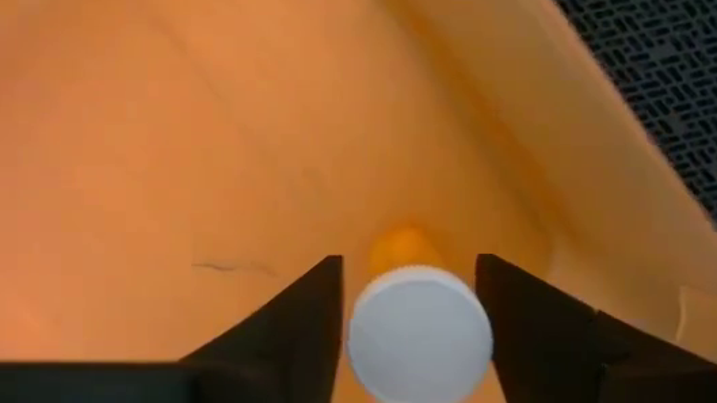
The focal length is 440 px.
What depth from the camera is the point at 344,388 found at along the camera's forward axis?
145mm

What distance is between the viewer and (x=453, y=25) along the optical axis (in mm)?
114

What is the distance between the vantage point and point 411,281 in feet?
0.260

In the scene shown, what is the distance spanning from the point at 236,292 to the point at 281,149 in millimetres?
49

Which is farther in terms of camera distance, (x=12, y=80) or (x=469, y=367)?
(x=12, y=80)

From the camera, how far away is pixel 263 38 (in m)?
0.132

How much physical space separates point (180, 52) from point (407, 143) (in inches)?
2.94

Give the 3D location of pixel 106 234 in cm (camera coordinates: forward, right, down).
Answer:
(14.3, -8.2, 1.1)

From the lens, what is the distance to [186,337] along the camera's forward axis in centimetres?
14.6

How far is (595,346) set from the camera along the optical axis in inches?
2.39

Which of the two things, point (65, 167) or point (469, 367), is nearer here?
point (469, 367)

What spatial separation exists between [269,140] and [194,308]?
61 mm

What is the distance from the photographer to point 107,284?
5.72 inches

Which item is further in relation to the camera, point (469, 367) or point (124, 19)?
point (124, 19)

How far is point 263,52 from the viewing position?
13.2 centimetres

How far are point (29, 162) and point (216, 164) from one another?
0.201ft

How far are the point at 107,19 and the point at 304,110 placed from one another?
6.6 centimetres

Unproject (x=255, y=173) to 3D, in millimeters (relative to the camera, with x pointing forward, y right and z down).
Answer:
(138, -32, -9)

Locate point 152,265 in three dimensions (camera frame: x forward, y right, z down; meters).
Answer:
(0.144, -0.067, 0.021)

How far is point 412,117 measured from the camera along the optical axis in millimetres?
132

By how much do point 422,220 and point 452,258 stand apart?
0.051 ft
